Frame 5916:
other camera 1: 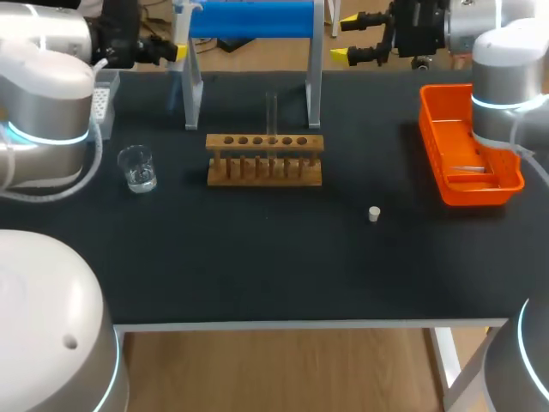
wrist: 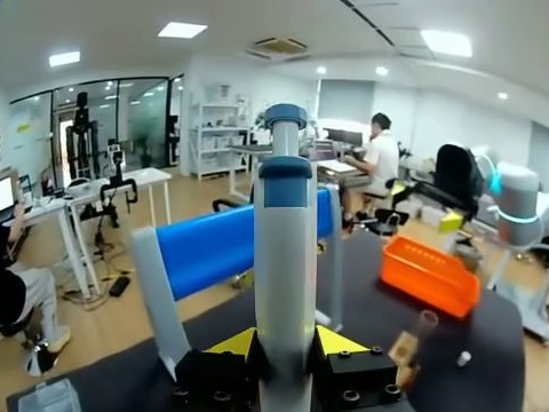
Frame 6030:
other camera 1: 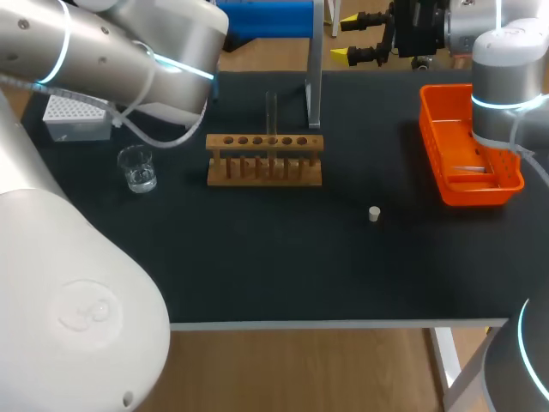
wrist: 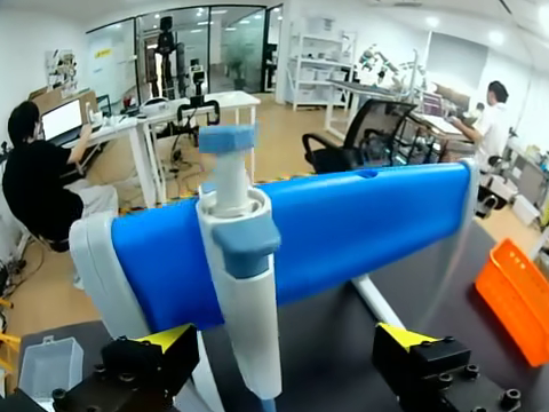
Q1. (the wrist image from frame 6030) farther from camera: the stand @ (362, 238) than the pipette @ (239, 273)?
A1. Yep

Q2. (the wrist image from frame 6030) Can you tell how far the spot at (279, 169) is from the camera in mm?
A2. Around 2296 mm

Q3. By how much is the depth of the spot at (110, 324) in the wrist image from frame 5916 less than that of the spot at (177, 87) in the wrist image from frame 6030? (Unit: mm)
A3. 1316 mm

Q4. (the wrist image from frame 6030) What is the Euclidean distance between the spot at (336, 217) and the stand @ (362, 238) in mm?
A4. Around 26 mm

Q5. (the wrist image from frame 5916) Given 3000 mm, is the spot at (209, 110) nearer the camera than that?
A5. Nope

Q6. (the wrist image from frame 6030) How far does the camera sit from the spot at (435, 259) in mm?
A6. Around 429 mm

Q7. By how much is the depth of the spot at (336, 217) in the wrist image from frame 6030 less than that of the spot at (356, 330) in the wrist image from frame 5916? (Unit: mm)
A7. 294 mm

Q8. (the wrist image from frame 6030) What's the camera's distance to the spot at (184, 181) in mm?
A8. Around 2107 mm

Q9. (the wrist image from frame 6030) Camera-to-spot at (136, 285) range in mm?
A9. Around 93 mm

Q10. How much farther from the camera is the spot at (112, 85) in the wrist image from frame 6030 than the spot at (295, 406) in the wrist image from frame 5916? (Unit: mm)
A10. 3838 mm

